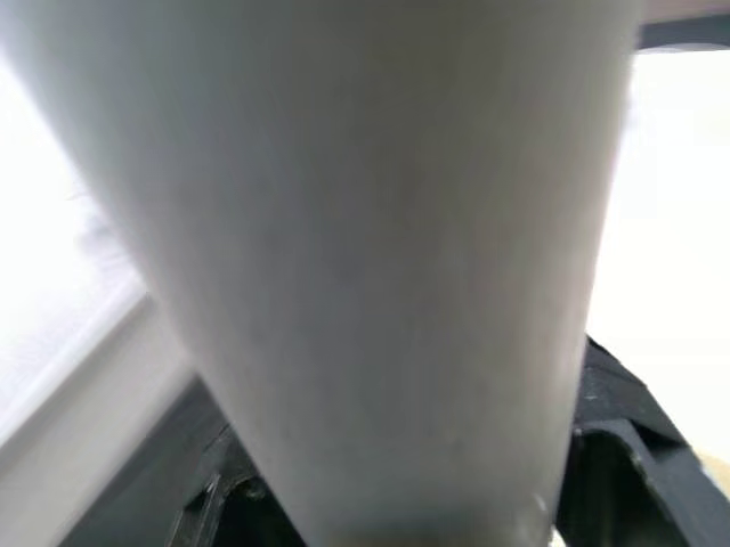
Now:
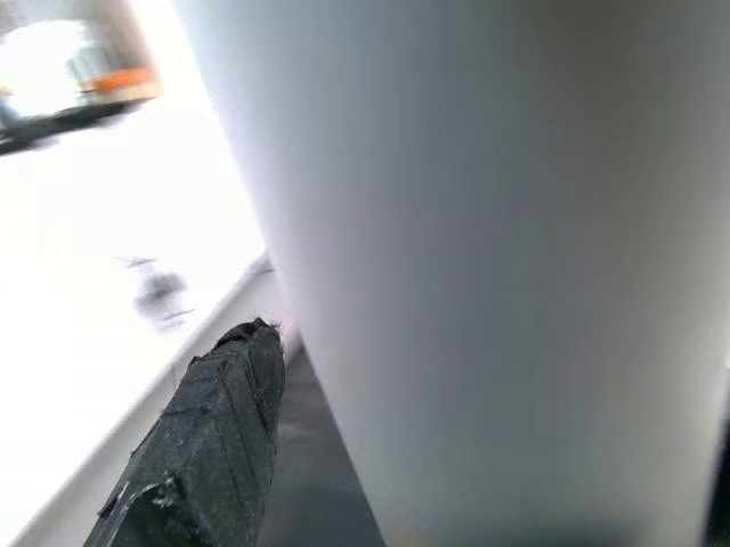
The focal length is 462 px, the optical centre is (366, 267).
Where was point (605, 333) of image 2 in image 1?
out of view
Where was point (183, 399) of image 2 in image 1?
on the gripper
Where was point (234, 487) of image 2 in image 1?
on the gripper
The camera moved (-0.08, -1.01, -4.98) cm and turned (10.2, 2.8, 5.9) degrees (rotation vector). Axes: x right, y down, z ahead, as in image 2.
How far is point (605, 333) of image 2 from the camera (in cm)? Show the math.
Same point in image 1: out of view, so can't triangulate
Depth ≈ 5.0 cm
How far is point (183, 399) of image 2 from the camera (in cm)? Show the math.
Same point in image 1: it moves with the camera, so can't triangulate
Depth ≈ 7.2 cm
